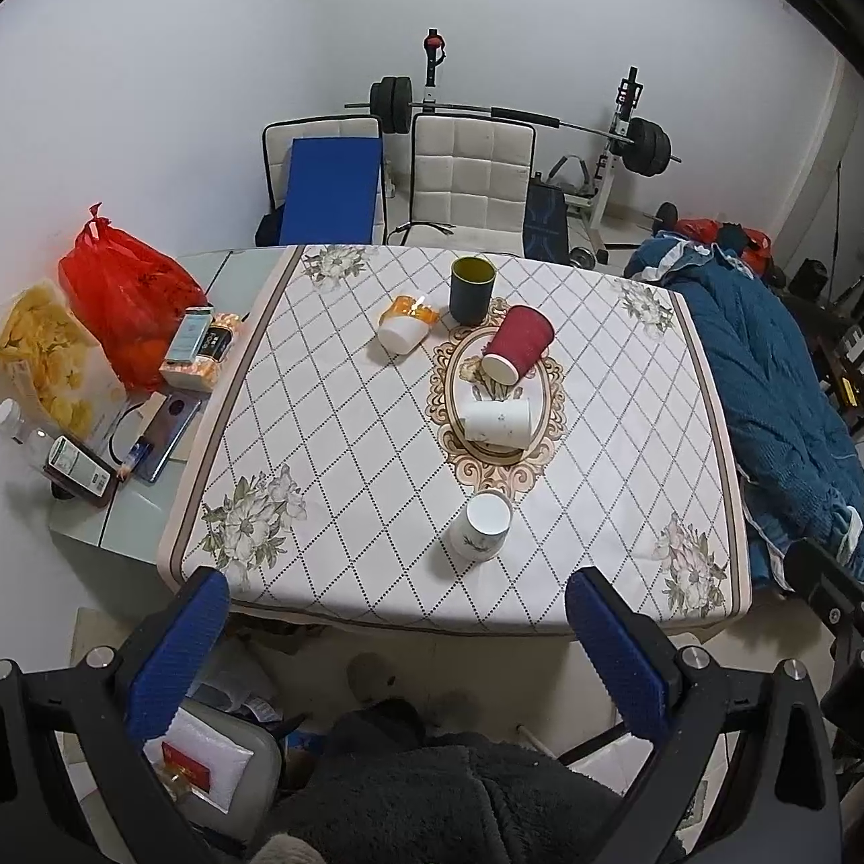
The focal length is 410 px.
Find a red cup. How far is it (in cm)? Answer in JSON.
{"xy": [518, 343], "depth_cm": 58.0}
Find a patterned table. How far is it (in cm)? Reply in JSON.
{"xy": [339, 423], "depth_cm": 60.4}
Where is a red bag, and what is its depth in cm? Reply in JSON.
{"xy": [124, 295], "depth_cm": 54.6}
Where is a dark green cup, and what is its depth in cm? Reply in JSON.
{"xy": [471, 290], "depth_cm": 60.6}
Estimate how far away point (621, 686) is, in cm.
7.4
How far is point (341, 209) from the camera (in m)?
1.127
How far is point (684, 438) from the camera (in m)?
0.577
